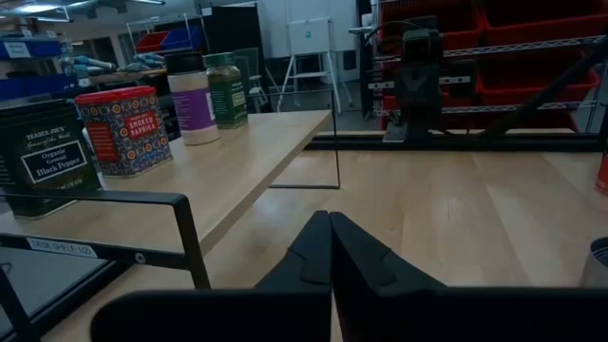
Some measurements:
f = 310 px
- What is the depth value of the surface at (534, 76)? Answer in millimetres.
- Approx. 1954 millimetres
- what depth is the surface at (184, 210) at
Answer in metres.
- Approx. 0.174 metres
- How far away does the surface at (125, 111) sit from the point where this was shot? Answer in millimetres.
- Approx. 280 millimetres
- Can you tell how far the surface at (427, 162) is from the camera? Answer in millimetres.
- Approx. 651 millimetres
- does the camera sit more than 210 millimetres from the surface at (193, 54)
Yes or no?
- Yes
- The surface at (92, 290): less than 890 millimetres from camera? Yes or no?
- Yes
